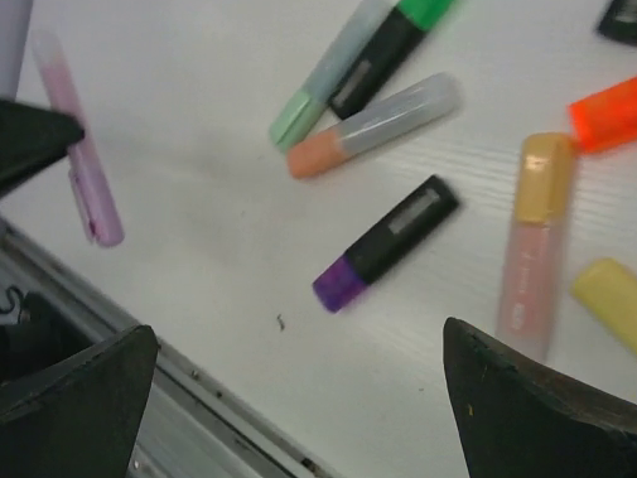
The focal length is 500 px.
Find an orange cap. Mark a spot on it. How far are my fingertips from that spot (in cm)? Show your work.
Where the fingertips would meet: at (297, 331), depth ≈ 14.9 cm
Orange cap: at (619, 115), depth ≈ 21.8 cm
Forward = object depth − fingertip depth = 21.8 − 14.9 = 6.9 cm
Right of the fingertips ≈ 14.0 cm
Down from the fingertips ≈ -8.6 cm
Total distance = √(forward² + right² + down²) = √(6.9² + 14.0² + (-8.6)²) = 17.8 cm
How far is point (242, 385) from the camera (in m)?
0.39
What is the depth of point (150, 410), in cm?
46.1
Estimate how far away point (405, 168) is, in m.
0.30
